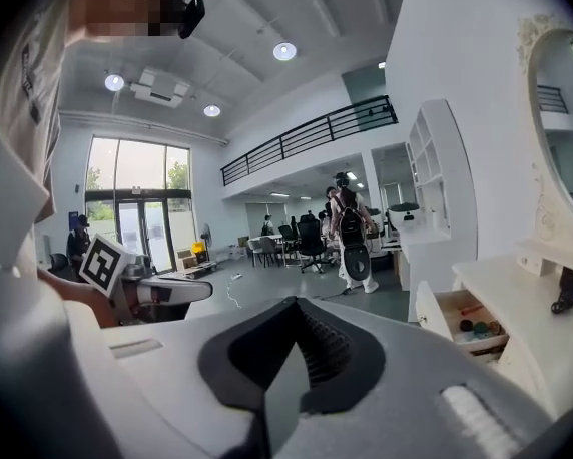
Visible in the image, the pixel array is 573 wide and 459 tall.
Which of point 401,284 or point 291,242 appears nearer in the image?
point 401,284

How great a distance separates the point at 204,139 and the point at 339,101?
4621 mm

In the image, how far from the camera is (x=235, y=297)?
2236mm

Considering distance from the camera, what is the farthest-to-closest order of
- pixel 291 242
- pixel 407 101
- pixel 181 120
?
pixel 181 120
pixel 291 242
pixel 407 101

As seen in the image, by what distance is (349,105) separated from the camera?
2.79 metres

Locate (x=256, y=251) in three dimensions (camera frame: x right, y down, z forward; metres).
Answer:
(-0.739, 0.537, 3.745)

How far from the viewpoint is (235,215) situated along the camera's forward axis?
556.9cm

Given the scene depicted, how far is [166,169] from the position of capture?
3.97 m

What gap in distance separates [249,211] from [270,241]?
275.0 centimetres

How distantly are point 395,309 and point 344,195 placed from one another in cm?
136.4

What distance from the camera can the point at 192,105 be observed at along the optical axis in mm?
3645

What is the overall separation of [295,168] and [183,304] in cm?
388.4

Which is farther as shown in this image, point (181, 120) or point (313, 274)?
point (181, 120)

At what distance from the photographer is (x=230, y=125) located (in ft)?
15.64

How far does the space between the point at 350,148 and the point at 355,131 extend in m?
0.50

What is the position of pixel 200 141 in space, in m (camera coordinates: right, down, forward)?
(-3.118, -3.123, 4.651)

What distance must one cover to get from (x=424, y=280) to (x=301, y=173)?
3.59 metres

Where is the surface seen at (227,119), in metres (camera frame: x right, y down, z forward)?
(-2.240, -4.071, 4.772)

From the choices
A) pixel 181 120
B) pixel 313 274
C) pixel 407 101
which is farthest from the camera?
pixel 181 120

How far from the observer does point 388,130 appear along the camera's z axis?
2.38 meters

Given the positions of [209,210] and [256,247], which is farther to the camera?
[209,210]

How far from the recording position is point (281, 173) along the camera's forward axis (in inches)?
154.00

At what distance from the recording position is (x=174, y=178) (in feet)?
13.75
